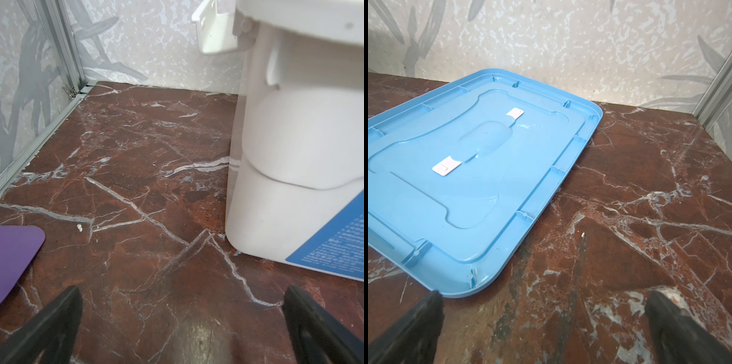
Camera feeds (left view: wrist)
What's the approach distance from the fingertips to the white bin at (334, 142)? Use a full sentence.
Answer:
In the pointing direction, the distance still to close between the jaws and the white bin at (334, 142) is 0.015 m.
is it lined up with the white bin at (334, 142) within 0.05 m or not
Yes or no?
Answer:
no
